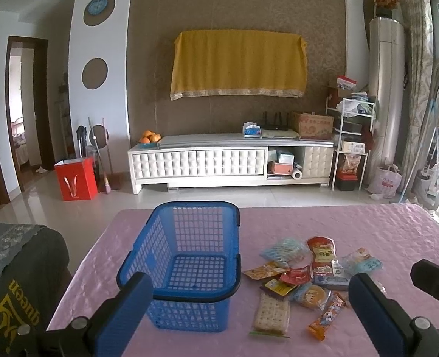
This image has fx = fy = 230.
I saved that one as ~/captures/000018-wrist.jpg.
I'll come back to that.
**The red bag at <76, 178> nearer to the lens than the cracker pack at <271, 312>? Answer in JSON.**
{"result": false}

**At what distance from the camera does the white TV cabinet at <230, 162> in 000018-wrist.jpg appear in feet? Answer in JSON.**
{"result_ft": 6.2}

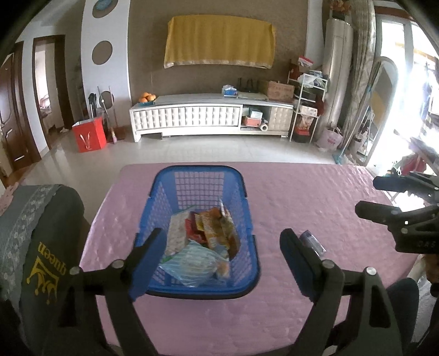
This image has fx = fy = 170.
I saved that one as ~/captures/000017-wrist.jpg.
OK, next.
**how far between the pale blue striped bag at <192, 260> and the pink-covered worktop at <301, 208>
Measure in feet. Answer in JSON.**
{"result_ft": 1.2}

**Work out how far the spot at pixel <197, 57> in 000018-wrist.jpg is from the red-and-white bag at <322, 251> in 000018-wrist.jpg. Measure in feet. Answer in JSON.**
{"result_ft": 6.2}

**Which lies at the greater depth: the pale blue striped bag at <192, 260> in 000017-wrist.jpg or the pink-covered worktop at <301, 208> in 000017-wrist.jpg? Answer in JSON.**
{"result": "pink-covered worktop"}

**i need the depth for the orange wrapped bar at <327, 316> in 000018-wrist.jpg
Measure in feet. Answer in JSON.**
{"result_ft": 1.0}

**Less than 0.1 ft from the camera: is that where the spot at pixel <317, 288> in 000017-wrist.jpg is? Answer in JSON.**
{"result": false}

